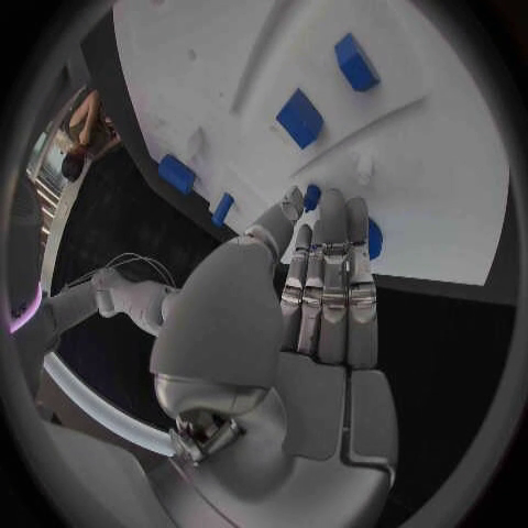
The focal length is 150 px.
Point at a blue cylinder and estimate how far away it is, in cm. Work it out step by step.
Pixel: (171, 169)
Edges: (170, 183), (184, 165)
Size in the image = √((184 − 170)² + (183 − 165)²) = 23 px
True size ≈ 3.0 cm
Distance from the camera = focal length × true size / size in the image = 150 × 3.0 / 23 = 19.6 cm
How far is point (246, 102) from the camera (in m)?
0.083
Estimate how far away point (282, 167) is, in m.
0.117
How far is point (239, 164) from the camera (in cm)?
14.6
